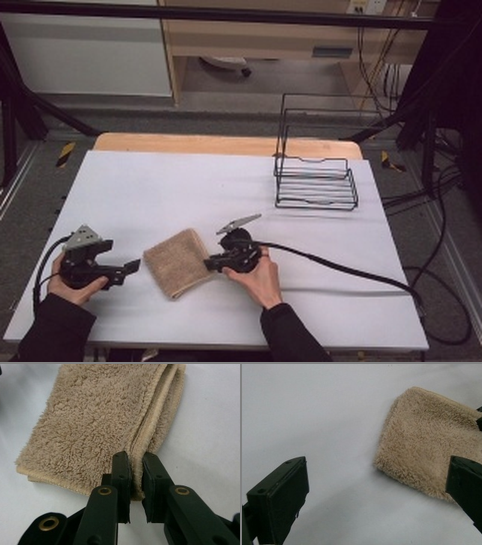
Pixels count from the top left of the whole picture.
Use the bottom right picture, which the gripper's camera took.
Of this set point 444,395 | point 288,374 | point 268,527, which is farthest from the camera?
point 444,395

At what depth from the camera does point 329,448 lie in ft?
0.552

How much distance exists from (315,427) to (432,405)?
5.76 inches

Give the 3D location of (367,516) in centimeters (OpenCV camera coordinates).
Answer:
(0.5, 5.2, 13.6)

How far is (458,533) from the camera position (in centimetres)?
14.0

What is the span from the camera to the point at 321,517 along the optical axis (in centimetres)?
13.0

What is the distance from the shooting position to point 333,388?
22.4 cm

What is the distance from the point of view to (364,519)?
0.442 feet

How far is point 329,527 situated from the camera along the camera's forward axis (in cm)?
12.7

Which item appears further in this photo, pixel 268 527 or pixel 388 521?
pixel 388 521

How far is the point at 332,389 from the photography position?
0.729 feet

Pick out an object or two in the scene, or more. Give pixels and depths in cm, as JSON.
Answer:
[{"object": "towel", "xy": [433, 446], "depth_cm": 18.1}]

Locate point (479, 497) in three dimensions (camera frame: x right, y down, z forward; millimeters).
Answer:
(51, 18, 71)

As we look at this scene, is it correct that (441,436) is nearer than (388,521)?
No

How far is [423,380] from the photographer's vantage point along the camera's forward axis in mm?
272

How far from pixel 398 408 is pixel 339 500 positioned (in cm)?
13.2

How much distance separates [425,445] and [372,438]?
6.0 centimetres

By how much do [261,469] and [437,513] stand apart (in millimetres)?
163
